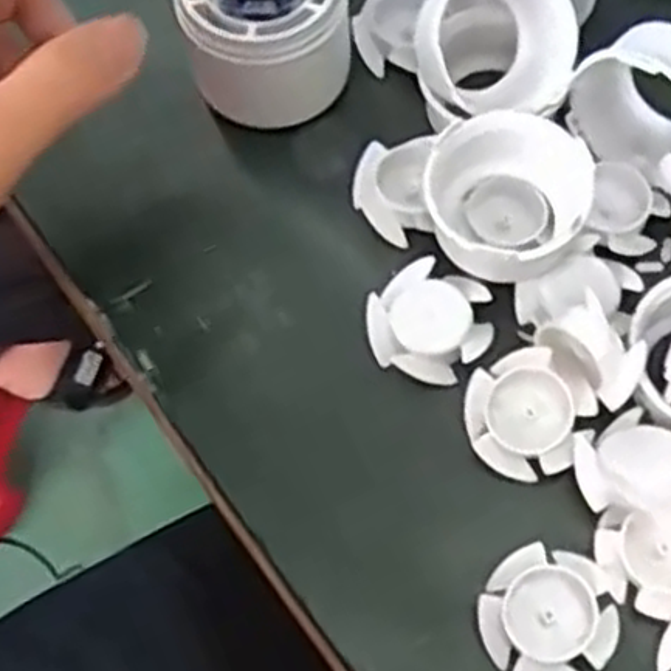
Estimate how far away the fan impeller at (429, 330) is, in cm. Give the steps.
Edges: (431, 256), (431, 386)
True size ≈ 4.3 cm
Size in the image = 386 - 256 = 130 px
Focal length ≈ 1060 px
Depth = focal length * true size / size in the image = 1060 * 4.3 / 130 = 35.1 cm
